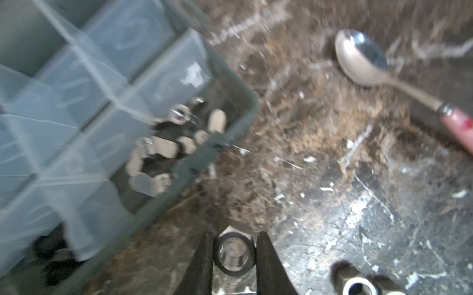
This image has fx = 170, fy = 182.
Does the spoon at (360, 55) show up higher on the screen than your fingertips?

Yes.

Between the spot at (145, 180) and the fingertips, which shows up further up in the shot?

In the shot, the spot at (145, 180) appears further up.

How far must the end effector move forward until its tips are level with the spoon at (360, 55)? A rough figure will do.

9 centimetres forward.

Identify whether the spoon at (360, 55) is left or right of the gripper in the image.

I'd say right.

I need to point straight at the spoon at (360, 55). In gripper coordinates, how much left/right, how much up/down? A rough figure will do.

Move 10 centimetres right and 9 centimetres up.

